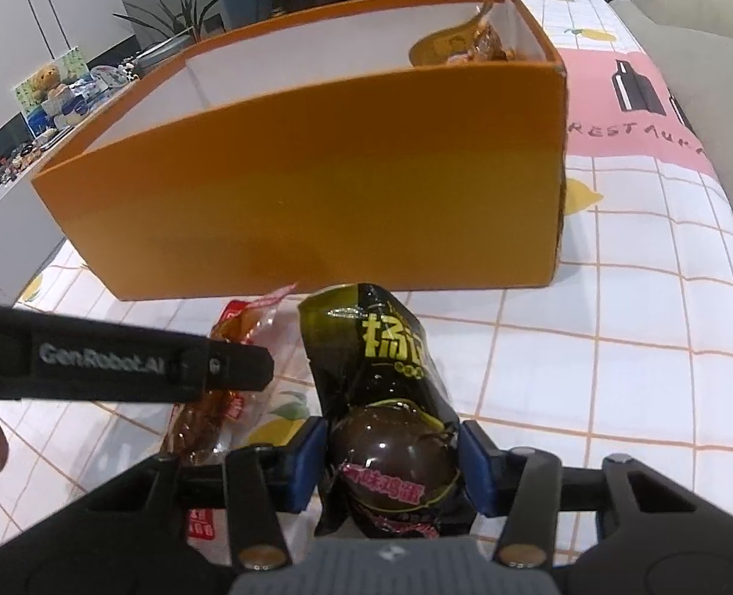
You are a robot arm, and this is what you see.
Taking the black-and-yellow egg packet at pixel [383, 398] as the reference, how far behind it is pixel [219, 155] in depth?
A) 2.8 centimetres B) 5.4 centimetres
B
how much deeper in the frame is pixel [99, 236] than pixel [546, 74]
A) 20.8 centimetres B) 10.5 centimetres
B
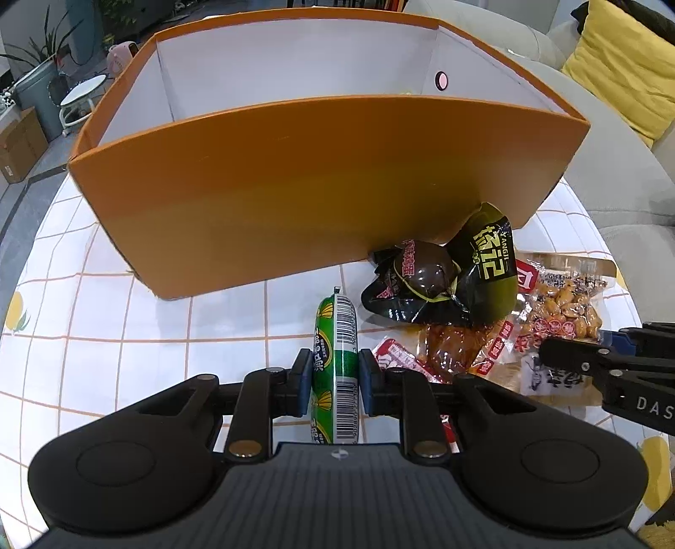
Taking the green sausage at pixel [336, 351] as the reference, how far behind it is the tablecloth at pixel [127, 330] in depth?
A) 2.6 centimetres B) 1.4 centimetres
A
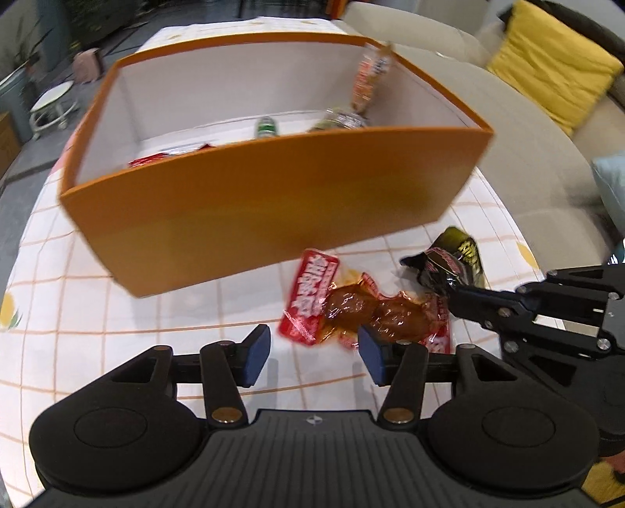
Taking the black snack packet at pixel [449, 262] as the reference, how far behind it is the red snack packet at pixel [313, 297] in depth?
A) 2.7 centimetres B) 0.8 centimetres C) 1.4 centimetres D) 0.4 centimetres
A
